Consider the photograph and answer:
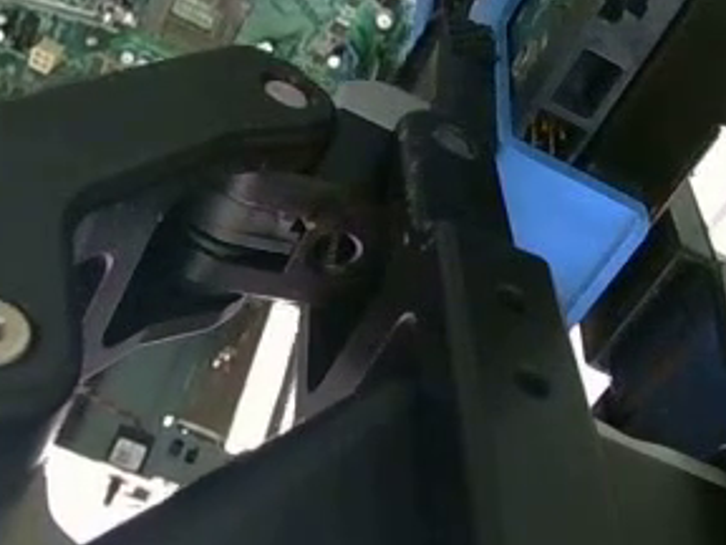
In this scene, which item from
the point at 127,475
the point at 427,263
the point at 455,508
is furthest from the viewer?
the point at 127,475

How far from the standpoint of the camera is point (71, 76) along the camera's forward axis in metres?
0.481

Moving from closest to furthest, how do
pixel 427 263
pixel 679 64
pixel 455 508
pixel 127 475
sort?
pixel 455 508
pixel 427 263
pixel 679 64
pixel 127 475

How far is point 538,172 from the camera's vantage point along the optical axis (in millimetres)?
117

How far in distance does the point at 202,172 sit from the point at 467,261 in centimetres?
2.8

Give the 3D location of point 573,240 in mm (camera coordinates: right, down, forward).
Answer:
(26, -4, 121)

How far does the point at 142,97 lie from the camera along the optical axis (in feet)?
0.325

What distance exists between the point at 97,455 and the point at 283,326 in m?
0.144

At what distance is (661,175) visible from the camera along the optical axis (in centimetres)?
12.3

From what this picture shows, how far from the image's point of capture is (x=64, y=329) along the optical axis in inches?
2.89

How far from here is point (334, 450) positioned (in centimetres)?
7.7

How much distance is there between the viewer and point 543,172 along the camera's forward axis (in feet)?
0.385

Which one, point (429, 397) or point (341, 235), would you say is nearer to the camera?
point (429, 397)

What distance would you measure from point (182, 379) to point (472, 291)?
386 mm

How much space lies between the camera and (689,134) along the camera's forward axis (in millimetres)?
120

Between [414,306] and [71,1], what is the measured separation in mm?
409

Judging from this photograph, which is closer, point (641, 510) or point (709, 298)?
point (641, 510)

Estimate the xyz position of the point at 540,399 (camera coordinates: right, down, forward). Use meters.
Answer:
(0.014, 0.010, 0.079)

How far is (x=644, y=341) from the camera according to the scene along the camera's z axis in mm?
127

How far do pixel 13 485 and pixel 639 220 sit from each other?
7.7cm

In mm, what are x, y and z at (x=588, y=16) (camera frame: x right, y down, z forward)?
(28, -32, 121)

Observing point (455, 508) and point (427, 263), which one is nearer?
point (455, 508)

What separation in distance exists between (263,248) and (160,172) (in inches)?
0.85
